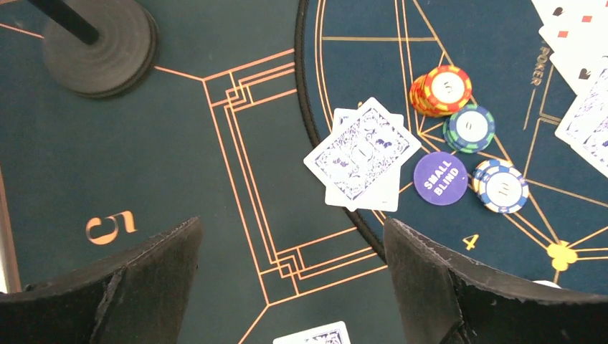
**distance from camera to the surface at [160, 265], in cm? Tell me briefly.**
The depth of the surface at [160, 265] is 10.5 cm.

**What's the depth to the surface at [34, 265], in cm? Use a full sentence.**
The camera's distance to the surface at [34, 265] comes out to 27.9 cm.

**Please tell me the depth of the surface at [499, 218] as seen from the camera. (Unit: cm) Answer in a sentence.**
The camera is separated from the surface at [499, 218] by 26.6 cm.

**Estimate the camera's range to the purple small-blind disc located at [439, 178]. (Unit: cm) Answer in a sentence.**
Seen from the camera, the purple small-blind disc located at [439, 178] lies at a depth of 26.8 cm.

